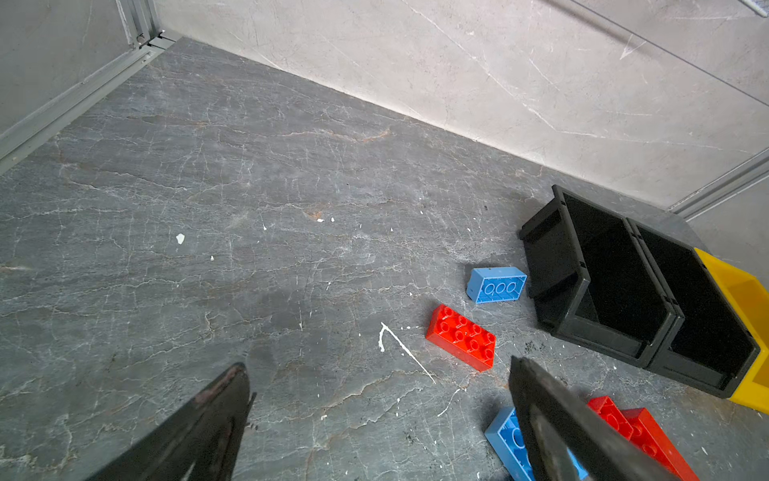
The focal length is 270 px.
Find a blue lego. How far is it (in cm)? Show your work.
Position in the image: (495, 284)
Endpoints: (496, 267), (497, 301)
Size in pixels = sqrt((497 - 496)**2 + (301 - 267)**2) = 34 px
Physical size ~ 4.0 cm
Depth = focal length * physical size / size in pixels = 270 * 4.0 / 34 = 31.8 cm
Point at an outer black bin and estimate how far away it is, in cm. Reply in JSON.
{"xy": [602, 304], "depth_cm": 36.1}
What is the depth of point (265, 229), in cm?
27.9
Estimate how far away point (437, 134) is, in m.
0.50
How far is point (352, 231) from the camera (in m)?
0.31
